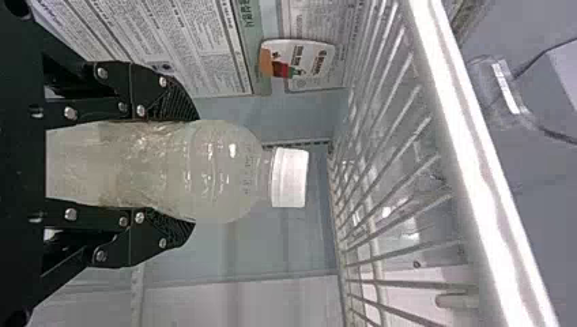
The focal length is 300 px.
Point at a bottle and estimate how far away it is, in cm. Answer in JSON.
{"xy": [193, 169], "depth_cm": 13.1}
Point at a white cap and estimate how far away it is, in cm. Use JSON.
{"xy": [291, 160], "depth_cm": 14.6}
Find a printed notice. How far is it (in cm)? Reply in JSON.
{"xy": [173, 36], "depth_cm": 24.3}
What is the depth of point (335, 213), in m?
0.411
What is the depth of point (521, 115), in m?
0.116
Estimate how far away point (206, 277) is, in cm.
41.3
